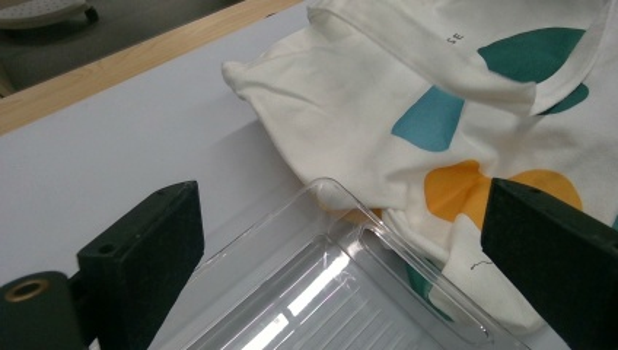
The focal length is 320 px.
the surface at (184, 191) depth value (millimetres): 84
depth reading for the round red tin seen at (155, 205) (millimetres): not found
